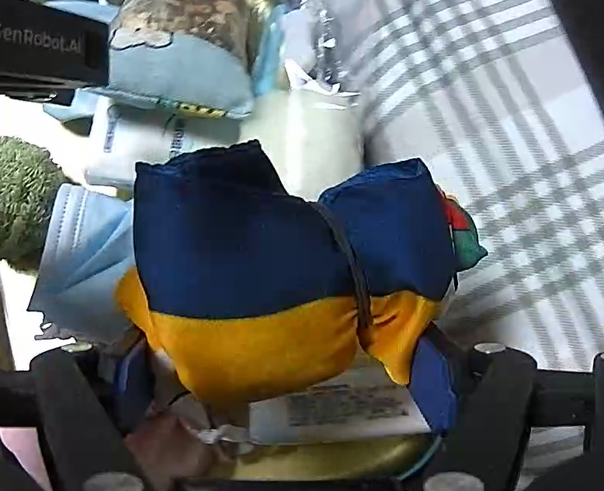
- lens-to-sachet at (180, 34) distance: 23.5 centimetres
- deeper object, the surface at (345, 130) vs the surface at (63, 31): the surface at (345, 130)
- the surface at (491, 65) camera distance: 21.7 centimetres
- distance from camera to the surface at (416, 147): 23.4 centimetres
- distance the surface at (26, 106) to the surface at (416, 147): 21.8 centimetres
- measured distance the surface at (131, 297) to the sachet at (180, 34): 15.4 centimetres
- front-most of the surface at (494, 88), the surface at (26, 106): the surface at (494, 88)
